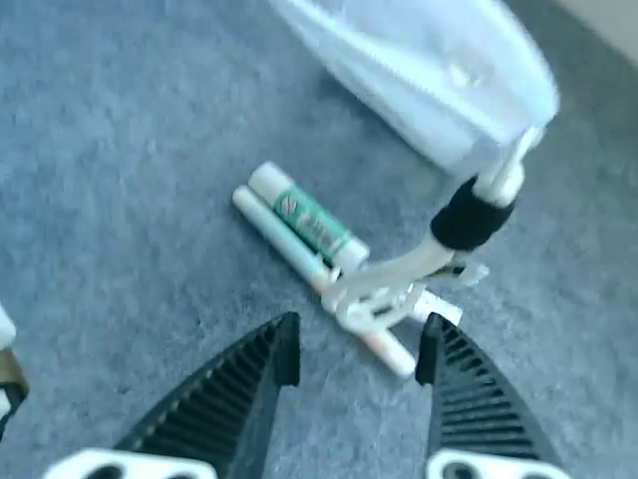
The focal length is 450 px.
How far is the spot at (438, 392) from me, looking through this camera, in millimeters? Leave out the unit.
94
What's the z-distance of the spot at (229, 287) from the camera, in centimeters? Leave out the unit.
23.8
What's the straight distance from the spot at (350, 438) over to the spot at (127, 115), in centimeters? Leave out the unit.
22.6
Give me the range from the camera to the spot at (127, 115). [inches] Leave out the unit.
10.9
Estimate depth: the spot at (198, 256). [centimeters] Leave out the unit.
24.3
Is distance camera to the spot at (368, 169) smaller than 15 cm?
no
